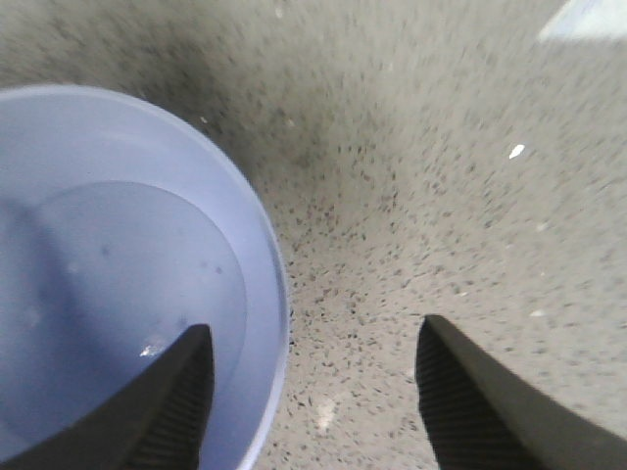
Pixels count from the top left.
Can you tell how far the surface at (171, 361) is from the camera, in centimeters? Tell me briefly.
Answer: Approximately 9.3 cm.
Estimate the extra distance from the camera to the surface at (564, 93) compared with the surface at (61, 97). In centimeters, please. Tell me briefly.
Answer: Around 8.1 cm, I think.
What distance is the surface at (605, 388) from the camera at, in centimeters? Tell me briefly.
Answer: The surface at (605, 388) sits about 21.4 cm away.
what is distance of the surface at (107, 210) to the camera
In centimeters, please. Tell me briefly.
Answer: The surface at (107, 210) sits about 20.4 cm away.
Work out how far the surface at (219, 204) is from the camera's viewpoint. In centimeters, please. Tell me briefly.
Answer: The camera is 18.2 cm from the surface at (219, 204).
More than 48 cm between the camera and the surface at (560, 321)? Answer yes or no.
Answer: No.
